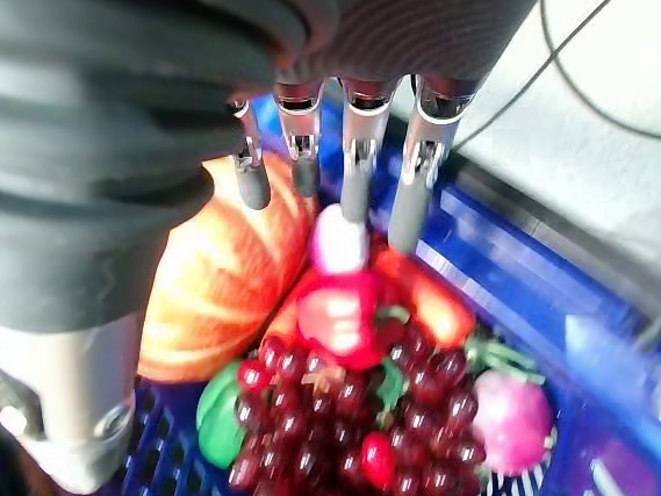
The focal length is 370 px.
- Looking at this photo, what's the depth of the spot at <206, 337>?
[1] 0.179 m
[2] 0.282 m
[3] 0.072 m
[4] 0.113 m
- 2
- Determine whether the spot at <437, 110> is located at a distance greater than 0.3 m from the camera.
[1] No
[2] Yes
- 1
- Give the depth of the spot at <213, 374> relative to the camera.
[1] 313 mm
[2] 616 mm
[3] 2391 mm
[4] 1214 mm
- 1
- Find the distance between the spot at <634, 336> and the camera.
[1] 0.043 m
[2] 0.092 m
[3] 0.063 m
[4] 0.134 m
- 4
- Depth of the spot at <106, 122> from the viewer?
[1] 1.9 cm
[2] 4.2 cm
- 2
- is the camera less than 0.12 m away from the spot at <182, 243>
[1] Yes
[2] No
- 2
